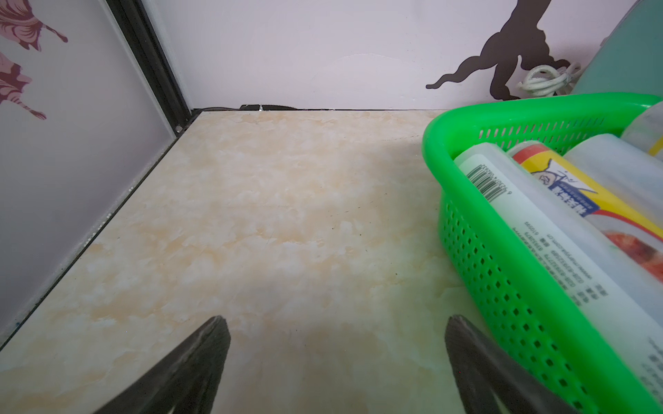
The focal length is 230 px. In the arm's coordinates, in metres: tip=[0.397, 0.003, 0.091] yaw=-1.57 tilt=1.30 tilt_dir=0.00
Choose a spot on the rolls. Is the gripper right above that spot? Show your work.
Rolls: at (560, 229)
Where the gripper would land: (335, 377)
Gap right in the picture ≈ 0.118 m
Gap up in the picture ≈ 0.041 m
Picture right, in the arm's axes = (cos(yaw), sin(yaw)) = (cos(-1.57), sin(-1.57)) = (0.001, -1.000)
Picture up, in the arm's axes = (-sin(yaw), cos(yaw)) = (1.000, 0.001)
Move = gap right · picture right + gap up · picture up = 0.118 · (0.001, -1.000) + 0.041 · (1.000, 0.001) = (0.041, -0.118) m
Goal = tip + move = (0.397, 0.003) + (0.041, -0.118) = (0.438, -0.115) m
Length of the move = √(0.041² + (-0.118)²) = 0.125 m
Lined up (within 0.02 m)? 0.125 ≥ 0.02, so no
